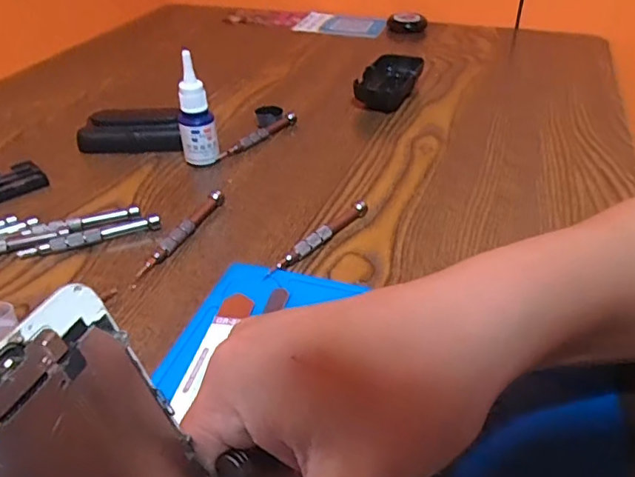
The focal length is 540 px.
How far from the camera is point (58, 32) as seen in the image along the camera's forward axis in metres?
1.171

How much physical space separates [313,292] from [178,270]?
3.68 inches

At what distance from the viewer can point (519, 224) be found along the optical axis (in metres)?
0.398

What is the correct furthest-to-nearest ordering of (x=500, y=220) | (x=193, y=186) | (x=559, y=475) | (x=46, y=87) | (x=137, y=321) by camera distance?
(x=46, y=87), (x=193, y=186), (x=500, y=220), (x=137, y=321), (x=559, y=475)

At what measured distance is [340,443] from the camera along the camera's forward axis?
0.556 ft

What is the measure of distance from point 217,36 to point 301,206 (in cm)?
50.3

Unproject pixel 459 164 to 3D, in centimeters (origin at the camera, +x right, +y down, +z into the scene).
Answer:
(12.5, -6.6, 47.9)

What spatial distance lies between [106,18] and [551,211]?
1.076 m

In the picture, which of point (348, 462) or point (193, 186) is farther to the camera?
point (193, 186)

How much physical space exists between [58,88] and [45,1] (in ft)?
2.064

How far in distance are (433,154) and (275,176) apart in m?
0.143

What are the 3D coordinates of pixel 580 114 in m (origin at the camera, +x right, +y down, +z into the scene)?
(0.268, -0.126, 0.553)

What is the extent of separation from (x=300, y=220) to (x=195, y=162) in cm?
12.4

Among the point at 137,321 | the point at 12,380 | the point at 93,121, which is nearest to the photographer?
the point at 12,380

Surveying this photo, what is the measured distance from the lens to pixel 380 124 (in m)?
0.539

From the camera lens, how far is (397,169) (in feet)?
1.525

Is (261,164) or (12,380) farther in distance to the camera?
(261,164)

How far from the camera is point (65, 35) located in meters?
1.184

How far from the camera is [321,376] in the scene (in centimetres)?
17.2

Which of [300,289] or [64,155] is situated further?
[64,155]

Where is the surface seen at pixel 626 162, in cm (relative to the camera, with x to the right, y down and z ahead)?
(26.8, -6.6, 47.2)

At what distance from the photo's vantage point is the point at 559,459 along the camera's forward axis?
24.4 centimetres

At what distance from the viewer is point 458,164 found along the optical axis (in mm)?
480
